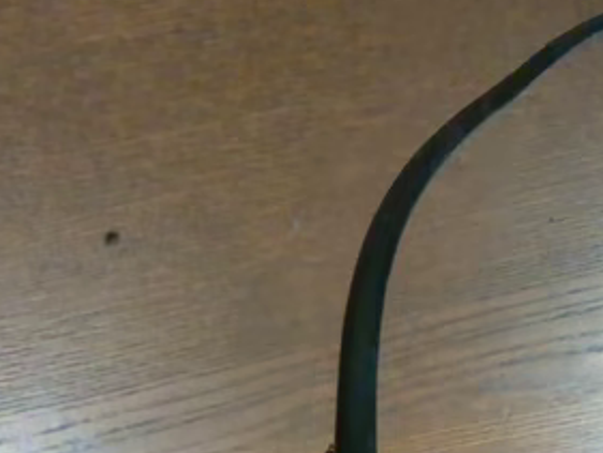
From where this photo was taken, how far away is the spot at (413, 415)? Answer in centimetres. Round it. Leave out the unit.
25
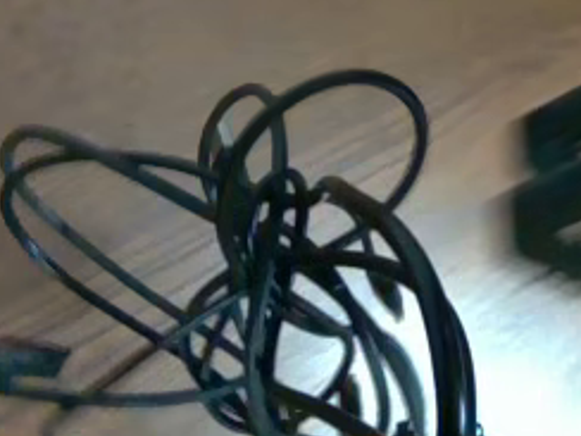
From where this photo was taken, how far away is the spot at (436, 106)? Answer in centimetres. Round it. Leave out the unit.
46
